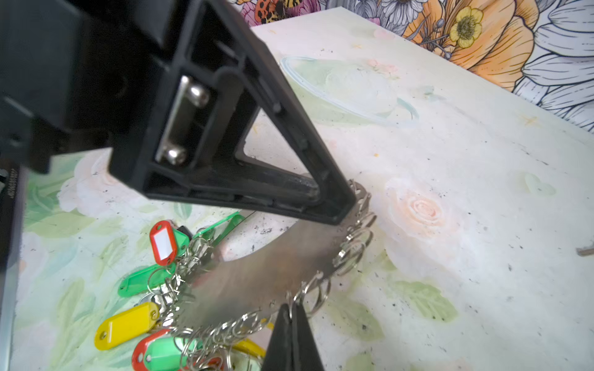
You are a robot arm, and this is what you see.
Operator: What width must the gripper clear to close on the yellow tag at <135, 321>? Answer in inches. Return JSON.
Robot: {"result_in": 0.9}
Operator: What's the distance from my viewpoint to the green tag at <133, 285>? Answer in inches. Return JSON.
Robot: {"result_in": 7.3}
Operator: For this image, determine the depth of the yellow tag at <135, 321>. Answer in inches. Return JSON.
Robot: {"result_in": 6.7}
